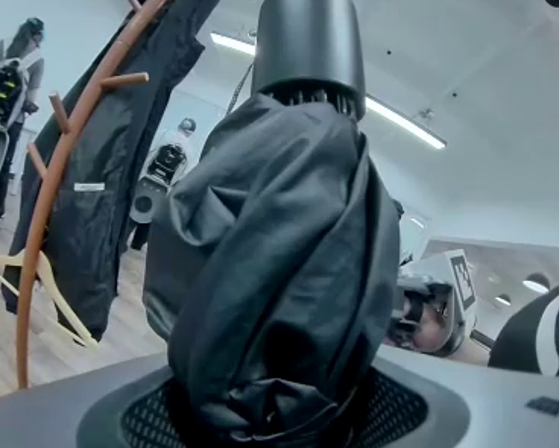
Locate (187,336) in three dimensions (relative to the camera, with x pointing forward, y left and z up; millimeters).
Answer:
(67, 30, -37)

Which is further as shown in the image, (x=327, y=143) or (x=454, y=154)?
(x=454, y=154)

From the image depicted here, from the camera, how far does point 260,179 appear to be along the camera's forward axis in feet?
0.241

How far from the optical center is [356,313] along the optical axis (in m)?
0.071

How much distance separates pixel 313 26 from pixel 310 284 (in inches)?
4.60

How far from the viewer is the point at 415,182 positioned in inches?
156.53

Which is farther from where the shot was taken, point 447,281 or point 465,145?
point 465,145

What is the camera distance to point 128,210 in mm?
507

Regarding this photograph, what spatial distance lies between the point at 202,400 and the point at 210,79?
4.851 metres

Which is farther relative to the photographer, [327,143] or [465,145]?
[465,145]

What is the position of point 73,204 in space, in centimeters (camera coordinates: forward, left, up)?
(35.7, 40.3, 4.3)

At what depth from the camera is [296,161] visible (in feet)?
0.239

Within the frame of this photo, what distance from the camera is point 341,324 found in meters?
0.070

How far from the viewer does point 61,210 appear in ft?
1.132

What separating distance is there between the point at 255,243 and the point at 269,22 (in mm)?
118

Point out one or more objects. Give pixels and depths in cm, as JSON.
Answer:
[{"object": "umbrella", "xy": [284, 242], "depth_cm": 6.8}]

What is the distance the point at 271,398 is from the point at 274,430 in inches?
0.62

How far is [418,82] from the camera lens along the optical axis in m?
2.951
